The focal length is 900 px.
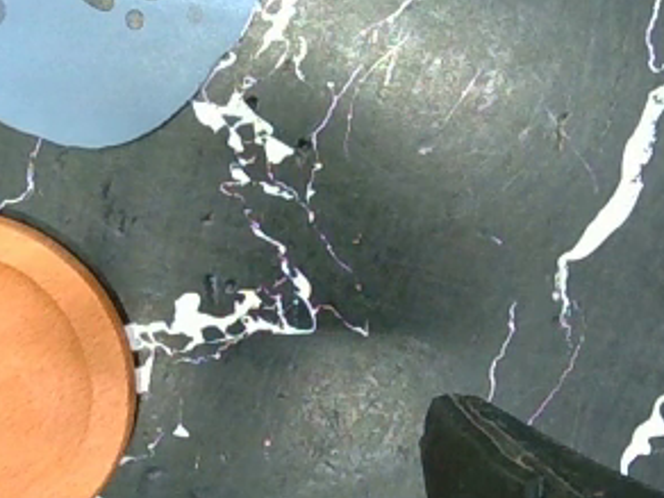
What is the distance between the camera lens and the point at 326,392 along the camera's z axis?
0.739ft

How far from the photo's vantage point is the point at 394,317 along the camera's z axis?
223 mm

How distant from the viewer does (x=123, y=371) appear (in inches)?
8.42

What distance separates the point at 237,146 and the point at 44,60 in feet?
0.163

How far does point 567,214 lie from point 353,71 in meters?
0.061

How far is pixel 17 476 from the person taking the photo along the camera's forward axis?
0.217 meters

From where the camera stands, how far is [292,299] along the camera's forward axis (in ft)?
0.724

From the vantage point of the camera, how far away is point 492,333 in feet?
0.738

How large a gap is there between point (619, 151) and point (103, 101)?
0.121m

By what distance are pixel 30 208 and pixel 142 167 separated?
0.030 metres

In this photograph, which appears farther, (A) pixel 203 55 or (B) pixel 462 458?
(A) pixel 203 55

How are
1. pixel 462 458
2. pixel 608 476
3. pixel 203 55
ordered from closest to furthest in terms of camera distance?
pixel 608 476 < pixel 462 458 < pixel 203 55

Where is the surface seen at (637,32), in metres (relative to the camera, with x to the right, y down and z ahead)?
(0.068, -0.048, 0.215)

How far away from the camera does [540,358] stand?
0.227m

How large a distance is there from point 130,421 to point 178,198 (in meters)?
0.057

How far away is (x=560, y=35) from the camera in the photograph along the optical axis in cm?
21.4

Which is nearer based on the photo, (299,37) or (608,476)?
(608,476)

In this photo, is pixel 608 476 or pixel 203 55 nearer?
pixel 608 476

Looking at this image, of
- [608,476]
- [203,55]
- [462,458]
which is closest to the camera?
[608,476]

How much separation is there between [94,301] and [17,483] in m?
0.053

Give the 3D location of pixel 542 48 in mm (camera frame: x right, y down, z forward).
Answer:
(47, -45, 214)

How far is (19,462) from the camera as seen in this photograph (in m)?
0.217

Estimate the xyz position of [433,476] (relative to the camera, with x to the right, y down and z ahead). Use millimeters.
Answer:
(16, 37, 145)
